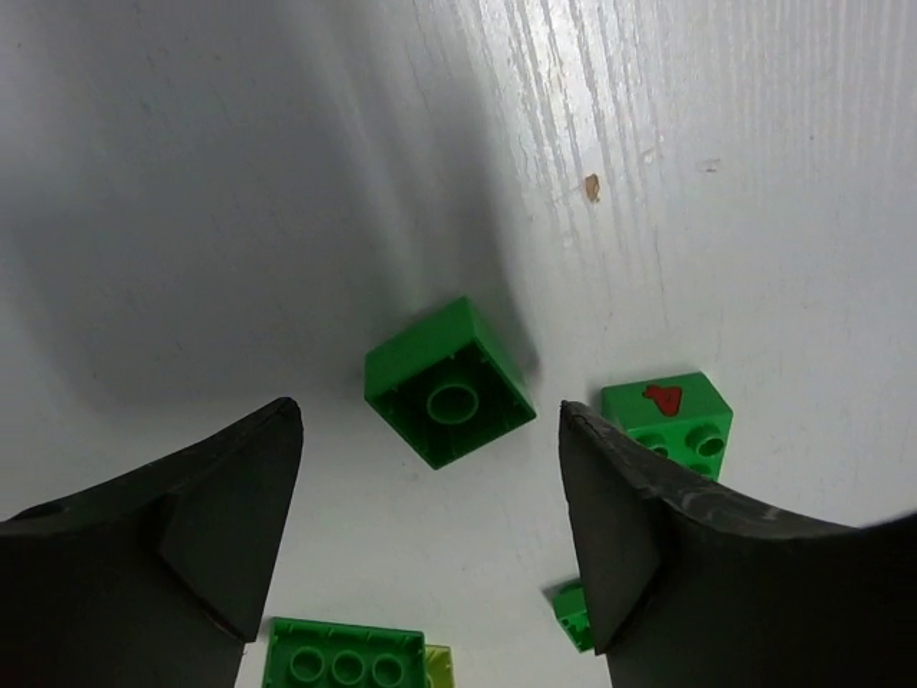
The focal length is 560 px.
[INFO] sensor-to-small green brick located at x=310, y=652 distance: 22 cm
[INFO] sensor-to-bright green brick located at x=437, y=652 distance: 24 cm
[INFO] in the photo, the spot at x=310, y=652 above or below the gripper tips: below
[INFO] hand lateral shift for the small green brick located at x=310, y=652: 5 cm left
